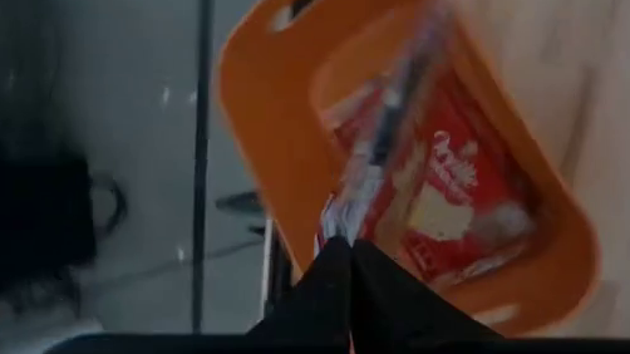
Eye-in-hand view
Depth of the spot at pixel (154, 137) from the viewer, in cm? 178.3 centimetres
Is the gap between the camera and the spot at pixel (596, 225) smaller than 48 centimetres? yes
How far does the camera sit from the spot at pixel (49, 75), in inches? 78.0 inches
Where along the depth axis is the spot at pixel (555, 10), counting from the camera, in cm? 28.8 centimetres
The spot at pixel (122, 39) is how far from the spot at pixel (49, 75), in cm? 47.8 centimetres
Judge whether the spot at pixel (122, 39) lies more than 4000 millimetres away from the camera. no
